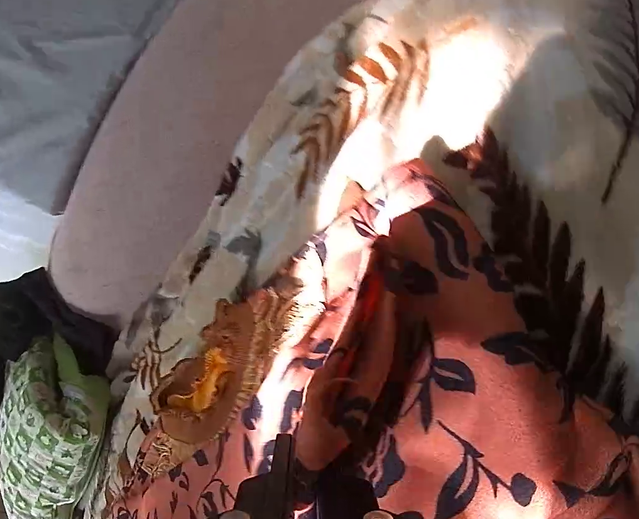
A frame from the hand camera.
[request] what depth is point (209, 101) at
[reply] The distance between the camera and point (209, 101) comes out to 402 mm.
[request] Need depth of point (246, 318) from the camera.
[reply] The depth of point (246, 318) is 291 mm.
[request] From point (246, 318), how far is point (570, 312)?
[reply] Point (246, 318) and point (570, 312) sit about 226 mm from each other.
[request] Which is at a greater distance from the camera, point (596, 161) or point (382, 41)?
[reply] Out of point (596, 161) and point (382, 41), the one further from the camera is point (382, 41).
